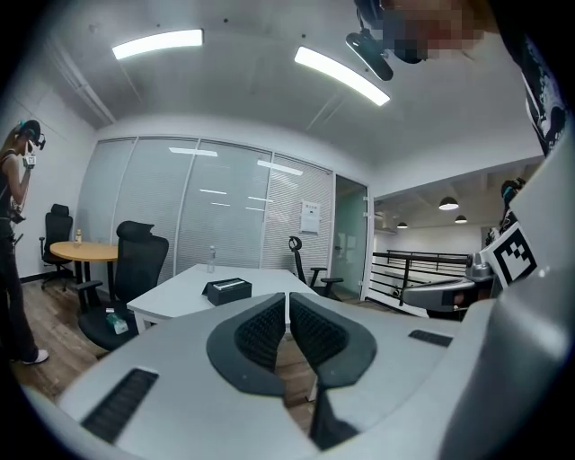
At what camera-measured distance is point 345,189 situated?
248.8 centimetres

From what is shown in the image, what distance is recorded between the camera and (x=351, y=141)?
2.48 meters

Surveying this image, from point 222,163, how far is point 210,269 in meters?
1.41

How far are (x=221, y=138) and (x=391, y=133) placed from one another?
339.4 centimetres

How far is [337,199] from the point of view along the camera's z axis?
247.1 centimetres

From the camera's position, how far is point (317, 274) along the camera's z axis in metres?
1.84

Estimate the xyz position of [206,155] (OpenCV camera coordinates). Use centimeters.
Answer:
(-109.8, -101.0, 158.5)

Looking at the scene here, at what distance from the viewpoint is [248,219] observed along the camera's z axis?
1.72 m

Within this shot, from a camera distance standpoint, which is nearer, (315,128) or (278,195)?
(278,195)

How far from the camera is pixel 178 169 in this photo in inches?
57.14

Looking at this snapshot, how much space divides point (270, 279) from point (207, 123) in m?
2.37

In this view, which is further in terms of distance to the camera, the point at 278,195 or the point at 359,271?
the point at 359,271

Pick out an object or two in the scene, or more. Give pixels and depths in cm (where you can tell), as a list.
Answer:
- person [13,261]
- holder [226,289]: 58.0 cm

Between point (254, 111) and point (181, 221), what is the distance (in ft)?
6.85

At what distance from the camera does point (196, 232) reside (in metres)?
1.50

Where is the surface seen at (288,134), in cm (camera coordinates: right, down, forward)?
(5.3, -160.3, 202.4)

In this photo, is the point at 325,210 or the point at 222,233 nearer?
the point at 222,233

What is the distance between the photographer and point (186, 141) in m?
1.49
